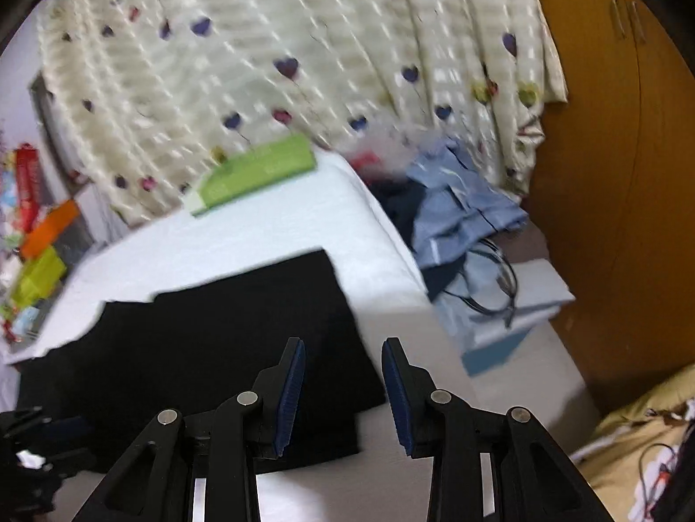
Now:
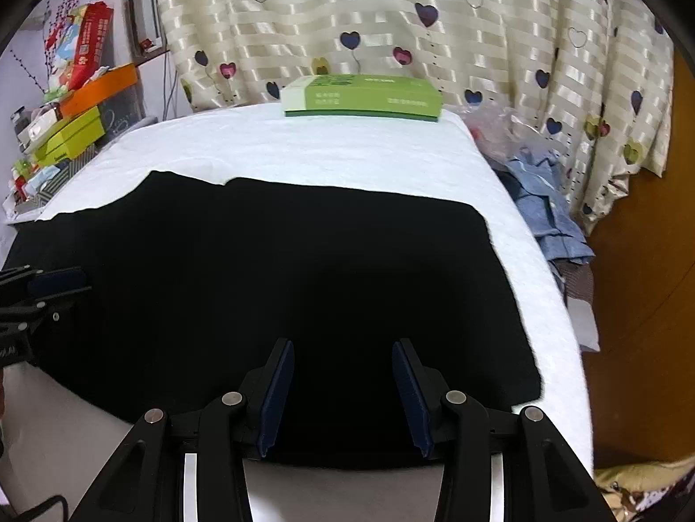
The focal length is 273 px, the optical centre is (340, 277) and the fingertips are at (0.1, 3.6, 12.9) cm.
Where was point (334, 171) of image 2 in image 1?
[227, 260]
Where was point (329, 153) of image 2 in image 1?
[221, 247]
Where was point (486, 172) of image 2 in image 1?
[349, 207]
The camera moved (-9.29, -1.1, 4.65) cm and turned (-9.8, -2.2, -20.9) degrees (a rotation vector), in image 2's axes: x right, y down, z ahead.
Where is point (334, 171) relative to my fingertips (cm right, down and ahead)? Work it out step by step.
Match in image 1: (227, 260)
Lens distortion: too large to triangulate
Depth: about 24.4 cm
Right of the camera: about -0.6 cm
Down from the camera: about -9.9 cm
Offset = (right, down, depth) - fingertips = (-0.6, -9.9, 24.4) - (0.1, 3.6, 12.9) = (-0.7, -13.5, 11.5) cm
If I closed now, would that point be between the fingertips? no
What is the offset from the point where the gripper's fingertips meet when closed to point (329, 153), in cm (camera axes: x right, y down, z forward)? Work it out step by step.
Match in image 1: (221, 247)
Lens distortion: too large to triangulate
Depth: about 26.9 cm
Right of the camera: about -1.2 cm
Down from the camera: about -13.1 cm
Offset = (right, down, depth) - fingertips = (-1.2, -13.1, 26.9) - (0.1, 3.6, 12.9) = (-1.3, -16.7, 14.0) cm
If I closed now, would that point be between the fingertips? no
